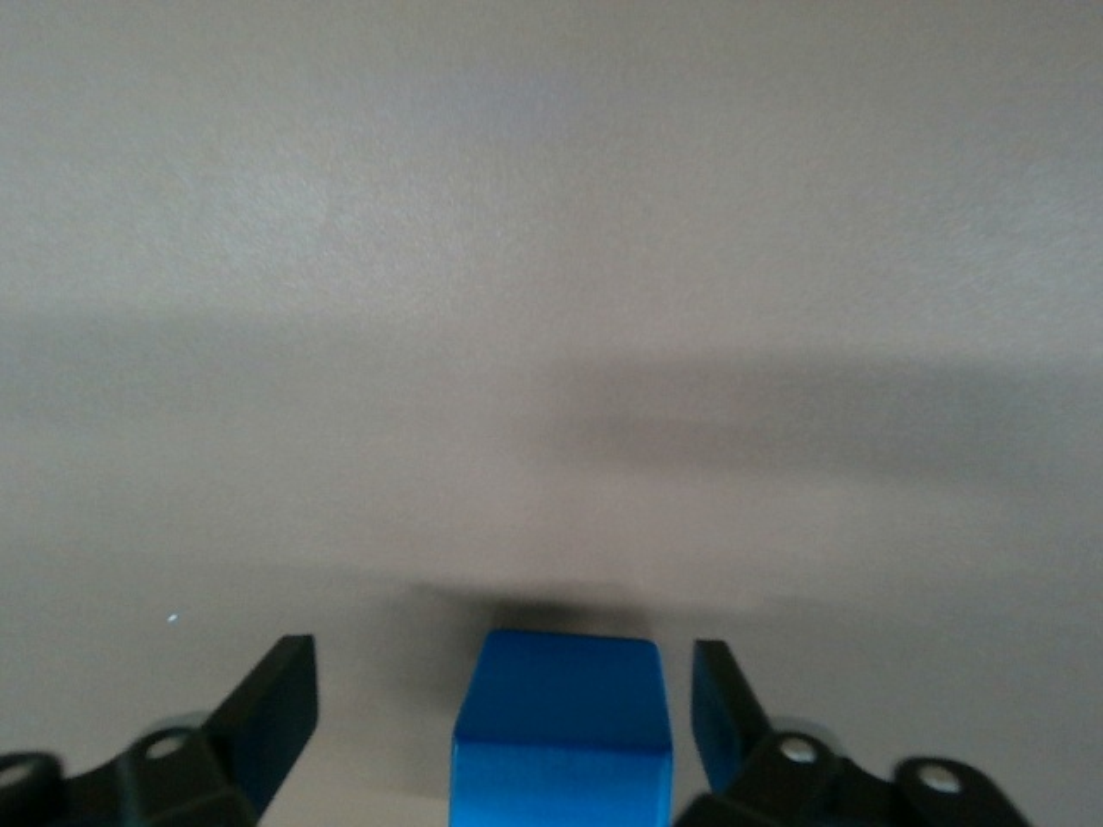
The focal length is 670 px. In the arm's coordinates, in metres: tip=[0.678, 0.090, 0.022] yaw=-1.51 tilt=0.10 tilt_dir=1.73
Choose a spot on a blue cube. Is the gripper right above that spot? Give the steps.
Blue cube: at (560, 724)
Where the gripper would land: (515, 648)
Gap right in the picture ≈ 0.014 m
Gap up in the picture ≈ -0.006 m
Picture right, in the arm's axes = (cos(yaw), sin(yaw)) = (cos(-1.51), sin(-1.51)) = (0.061, -0.998)
Picture up, in the arm's axes = (-sin(yaw), cos(yaw)) = (0.998, 0.061)
Move = gap right × picture right + gap up × picture up = 0.014 × (0.061, -0.998) + (-0.006) × (0.998, 0.061) = (-0.005, -0.014) m
Goal = tip + move = (0.678, 0.090) + (-0.005, -0.014) = (0.673, 0.076) m
Length of the move = √((-0.005)² + (-0.014)²) = 0.015 m
Lined up (within 0.02 m)? 0.015 < 0.02, so yes
